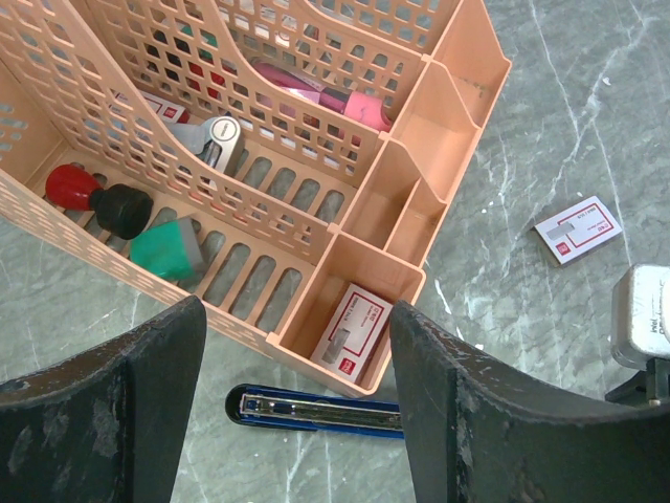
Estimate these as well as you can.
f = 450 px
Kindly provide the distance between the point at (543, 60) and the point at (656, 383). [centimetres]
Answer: Around 39.4 centimetres.
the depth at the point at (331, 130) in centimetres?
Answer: Around 35.9 centimetres.
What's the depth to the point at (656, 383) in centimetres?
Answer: Around 17.7 centimetres.
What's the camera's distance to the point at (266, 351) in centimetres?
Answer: Around 32.2 centimetres.
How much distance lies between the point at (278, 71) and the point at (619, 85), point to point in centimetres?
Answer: Around 34.6 centimetres.
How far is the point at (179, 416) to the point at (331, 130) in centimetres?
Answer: Around 28.1 centimetres.
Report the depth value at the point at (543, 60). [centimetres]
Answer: Around 47.1 centimetres.
